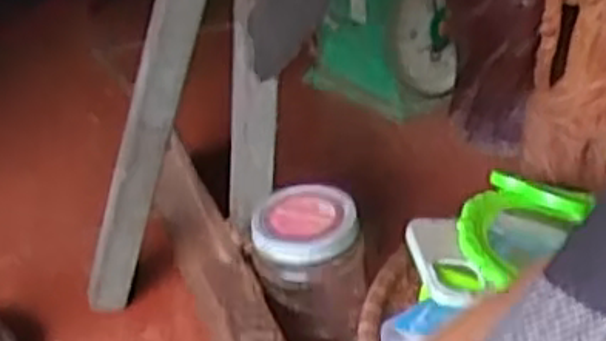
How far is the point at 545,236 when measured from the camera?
661 mm

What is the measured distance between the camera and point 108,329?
0.660 meters

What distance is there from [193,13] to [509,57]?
35.6cm

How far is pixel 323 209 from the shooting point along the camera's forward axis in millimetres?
631

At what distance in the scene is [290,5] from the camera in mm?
561

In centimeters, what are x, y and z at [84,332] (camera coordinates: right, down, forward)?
(-15.5, 11.4, 65.9)

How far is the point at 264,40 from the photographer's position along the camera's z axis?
1.882ft

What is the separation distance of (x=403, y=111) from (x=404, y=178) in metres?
0.064

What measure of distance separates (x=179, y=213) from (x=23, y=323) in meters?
0.146

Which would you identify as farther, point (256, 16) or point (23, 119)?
point (23, 119)

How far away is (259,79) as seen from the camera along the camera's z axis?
583mm

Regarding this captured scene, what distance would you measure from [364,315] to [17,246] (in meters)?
0.292

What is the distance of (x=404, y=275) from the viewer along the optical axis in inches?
26.39

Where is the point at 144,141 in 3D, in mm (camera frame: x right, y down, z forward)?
(-105, -20, 610)

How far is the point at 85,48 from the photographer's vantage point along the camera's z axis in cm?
98.9

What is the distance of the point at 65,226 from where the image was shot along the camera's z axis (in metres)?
0.751

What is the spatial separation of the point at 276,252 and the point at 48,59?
48.0 centimetres

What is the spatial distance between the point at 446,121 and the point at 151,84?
1.277 ft

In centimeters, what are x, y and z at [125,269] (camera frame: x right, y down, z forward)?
(-12.5, 6.9, 65.3)
